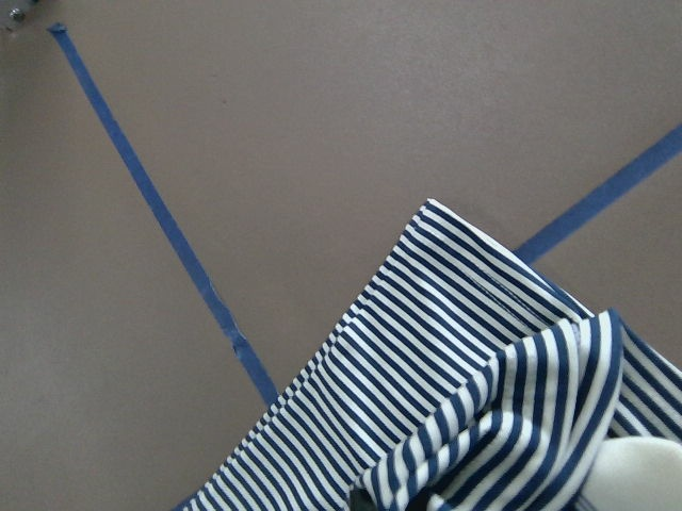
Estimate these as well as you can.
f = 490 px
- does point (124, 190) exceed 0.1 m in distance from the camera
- Yes
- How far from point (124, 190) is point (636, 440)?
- Approx. 0.314 m
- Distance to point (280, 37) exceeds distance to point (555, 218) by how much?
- Approx. 0.074 m
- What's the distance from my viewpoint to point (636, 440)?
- Approx. 0.206 m
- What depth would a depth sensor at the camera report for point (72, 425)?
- Approx. 0.298 m
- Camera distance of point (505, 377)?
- Approx. 0.218 m
